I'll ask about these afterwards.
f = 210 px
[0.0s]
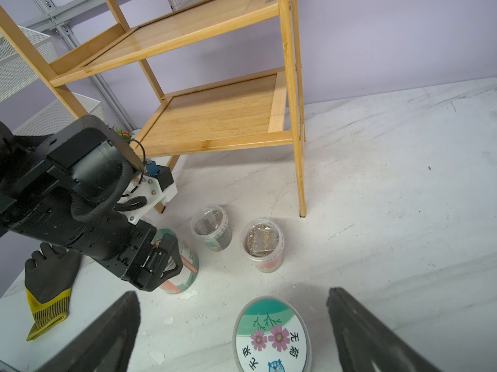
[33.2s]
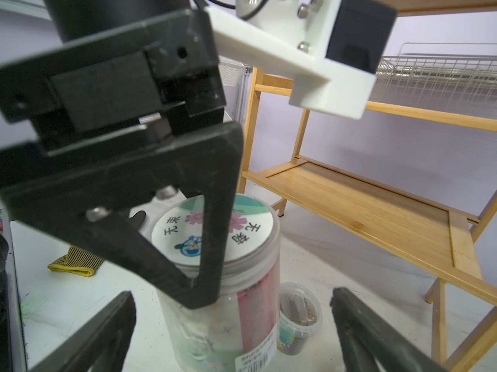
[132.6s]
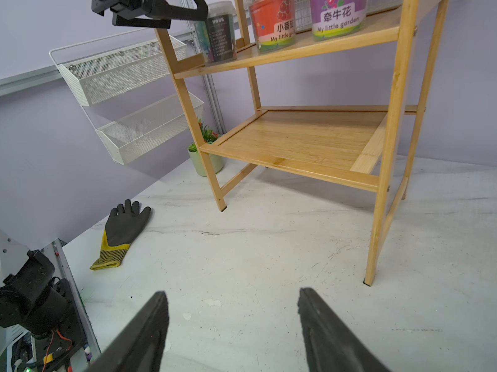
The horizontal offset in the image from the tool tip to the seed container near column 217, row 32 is 26 millimetres left.
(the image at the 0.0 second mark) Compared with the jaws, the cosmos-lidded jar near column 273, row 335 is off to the right.
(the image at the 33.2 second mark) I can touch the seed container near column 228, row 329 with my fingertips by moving 3 millimetres left, 25 millimetres down and 3 millimetres forward.
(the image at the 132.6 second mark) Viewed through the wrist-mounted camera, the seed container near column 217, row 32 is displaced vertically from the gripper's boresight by 134 millimetres up.
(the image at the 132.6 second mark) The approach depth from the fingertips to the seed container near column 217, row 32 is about 309 millimetres.
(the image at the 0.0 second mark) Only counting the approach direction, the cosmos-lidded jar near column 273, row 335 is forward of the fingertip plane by 71 millimetres.
